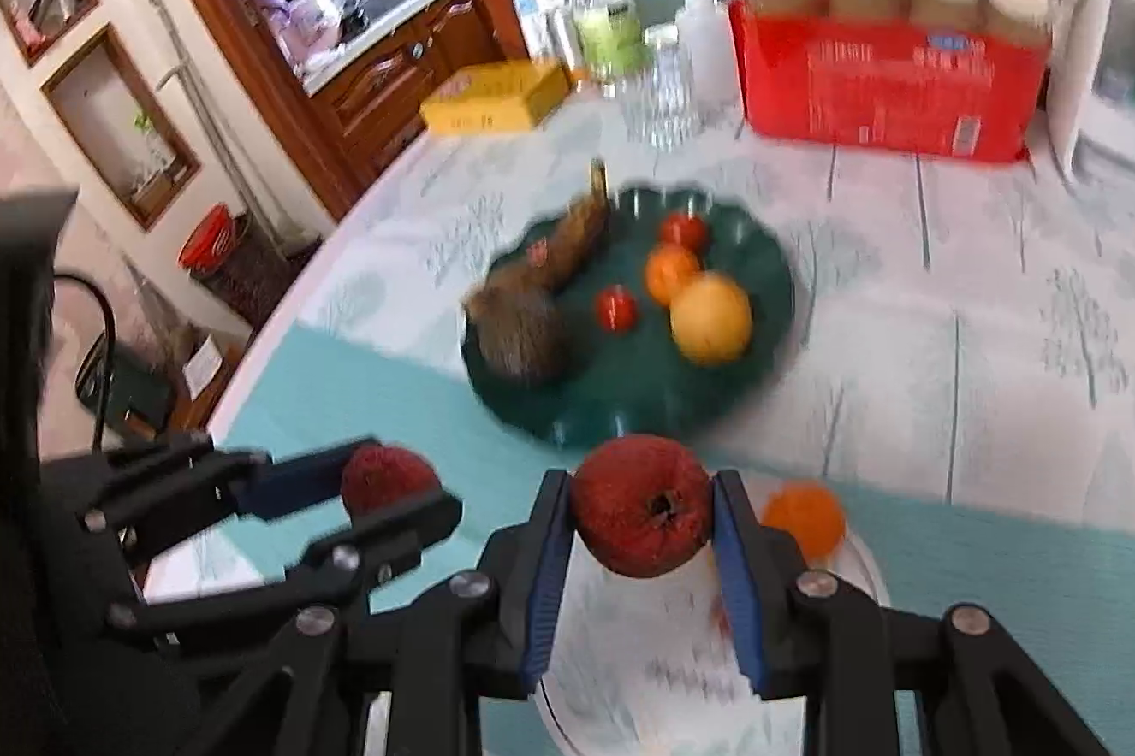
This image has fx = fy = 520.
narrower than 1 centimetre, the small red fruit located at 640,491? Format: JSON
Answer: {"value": false}
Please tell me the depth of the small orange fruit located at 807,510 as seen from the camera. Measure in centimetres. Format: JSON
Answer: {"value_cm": 24.6}
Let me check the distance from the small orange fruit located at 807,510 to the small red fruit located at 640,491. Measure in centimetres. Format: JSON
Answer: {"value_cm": 17.3}
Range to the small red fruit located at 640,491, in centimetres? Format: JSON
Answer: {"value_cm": 10.4}
